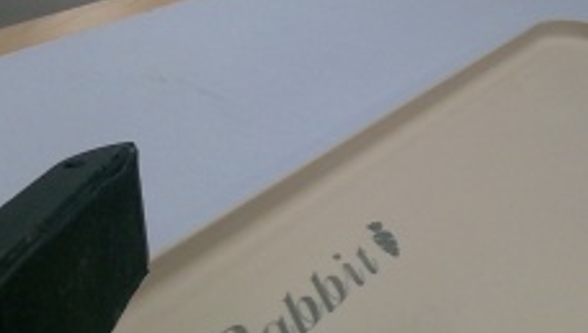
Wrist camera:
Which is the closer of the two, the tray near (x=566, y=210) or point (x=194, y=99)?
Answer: The tray near (x=566, y=210)
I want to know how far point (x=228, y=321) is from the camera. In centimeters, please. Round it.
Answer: 19 centimeters
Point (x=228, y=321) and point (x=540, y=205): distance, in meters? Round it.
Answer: 0.14 meters
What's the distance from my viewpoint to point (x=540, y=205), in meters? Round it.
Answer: 0.24 meters
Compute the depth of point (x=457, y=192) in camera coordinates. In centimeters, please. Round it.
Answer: 24 centimeters
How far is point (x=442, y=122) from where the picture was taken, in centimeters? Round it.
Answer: 29 centimeters
